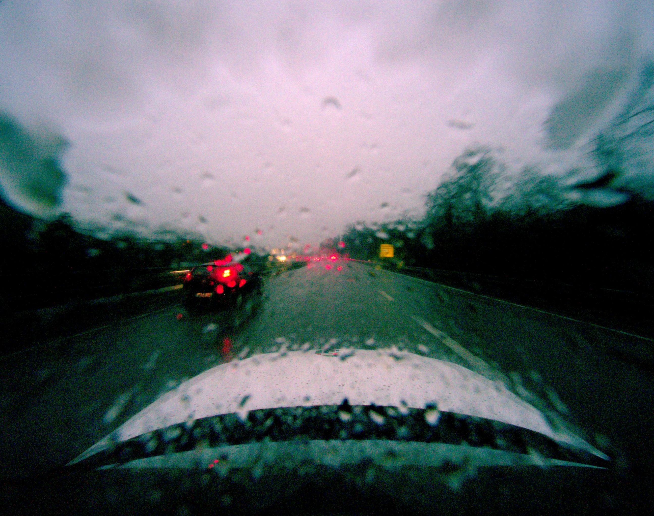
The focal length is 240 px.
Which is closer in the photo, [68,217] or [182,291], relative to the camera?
[182,291]

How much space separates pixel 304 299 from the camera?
9.14 metres

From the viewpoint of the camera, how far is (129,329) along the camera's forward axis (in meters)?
5.38

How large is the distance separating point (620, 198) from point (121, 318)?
117 feet

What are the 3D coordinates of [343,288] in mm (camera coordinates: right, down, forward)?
(580, 1557, 11903)

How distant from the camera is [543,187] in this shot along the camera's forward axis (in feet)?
123

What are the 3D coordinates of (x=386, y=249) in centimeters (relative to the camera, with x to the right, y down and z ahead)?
(980, -126, 4348)

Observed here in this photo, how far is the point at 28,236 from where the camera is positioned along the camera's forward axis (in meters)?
18.5

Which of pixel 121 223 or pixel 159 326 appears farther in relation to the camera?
pixel 121 223

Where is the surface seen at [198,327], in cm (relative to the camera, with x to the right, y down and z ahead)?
(-309, 162, 566)

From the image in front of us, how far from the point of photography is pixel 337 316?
21.6ft

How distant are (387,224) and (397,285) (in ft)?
35.2

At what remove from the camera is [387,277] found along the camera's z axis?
1711 inches

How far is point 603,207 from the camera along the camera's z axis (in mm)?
22921

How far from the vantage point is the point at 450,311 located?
6.85 metres

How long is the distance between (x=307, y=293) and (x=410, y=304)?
14.6 ft

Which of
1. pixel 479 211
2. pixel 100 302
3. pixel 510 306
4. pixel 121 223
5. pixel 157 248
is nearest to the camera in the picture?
pixel 100 302

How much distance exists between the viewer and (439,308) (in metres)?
7.34

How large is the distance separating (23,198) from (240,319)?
249 ft

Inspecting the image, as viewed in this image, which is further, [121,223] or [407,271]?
[407,271]

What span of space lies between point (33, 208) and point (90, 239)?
4.97 m

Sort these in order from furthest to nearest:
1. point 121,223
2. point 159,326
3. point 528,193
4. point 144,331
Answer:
1. point 528,193
2. point 121,223
3. point 144,331
4. point 159,326

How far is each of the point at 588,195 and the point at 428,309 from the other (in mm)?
30401
